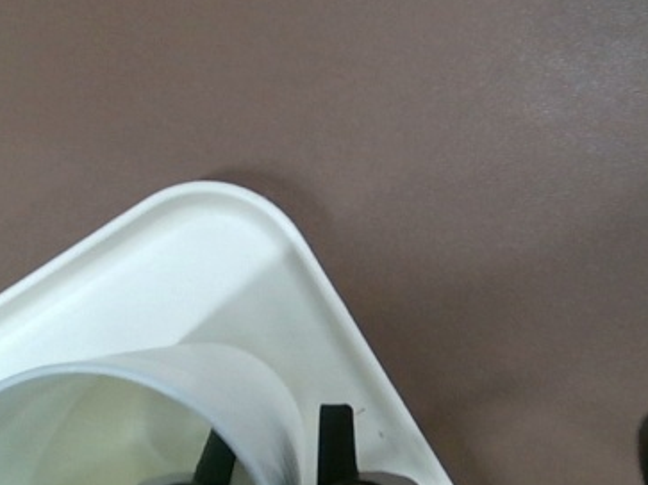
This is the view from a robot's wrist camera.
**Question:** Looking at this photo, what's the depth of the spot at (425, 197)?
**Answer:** 8.1 in

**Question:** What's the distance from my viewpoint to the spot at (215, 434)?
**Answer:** 5.7 in

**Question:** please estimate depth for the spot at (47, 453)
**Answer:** 7.2 in

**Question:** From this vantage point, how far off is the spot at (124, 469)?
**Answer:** 8.1 in

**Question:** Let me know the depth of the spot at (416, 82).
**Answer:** 8.0 in

